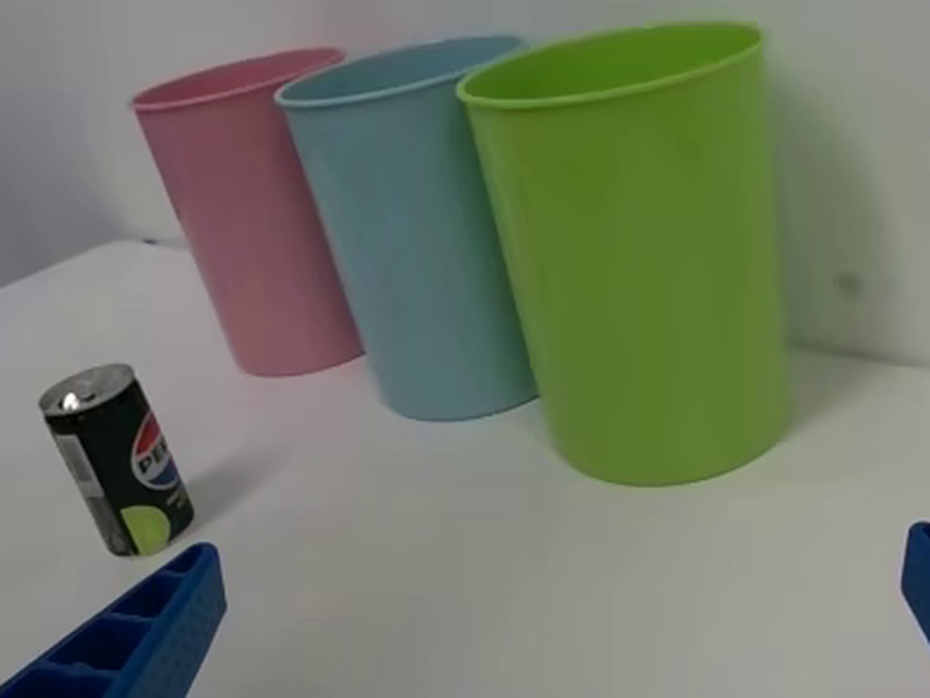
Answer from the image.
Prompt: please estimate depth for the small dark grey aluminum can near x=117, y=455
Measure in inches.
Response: Its depth is about 20.4 inches.

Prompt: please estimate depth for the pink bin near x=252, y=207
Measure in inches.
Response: Its depth is about 25.9 inches.

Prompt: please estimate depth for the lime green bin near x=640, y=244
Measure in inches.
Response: Its depth is about 17.7 inches.

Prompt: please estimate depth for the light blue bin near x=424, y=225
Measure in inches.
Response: Its depth is about 21.8 inches.

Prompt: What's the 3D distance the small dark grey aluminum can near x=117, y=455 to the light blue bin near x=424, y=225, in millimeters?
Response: Estimated: 216 millimeters.

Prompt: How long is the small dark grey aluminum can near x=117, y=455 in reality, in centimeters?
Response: Looks like 11.3 centimeters.

